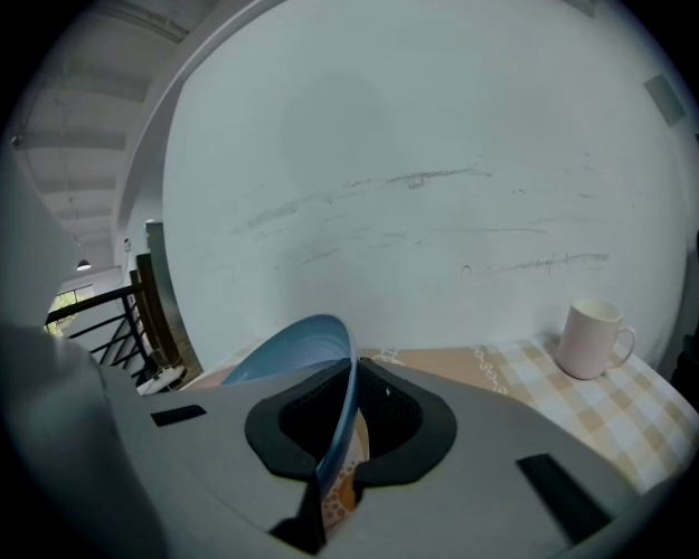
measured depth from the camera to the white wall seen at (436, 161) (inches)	8
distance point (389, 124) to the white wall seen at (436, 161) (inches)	4
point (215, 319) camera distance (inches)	19
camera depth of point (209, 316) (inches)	19
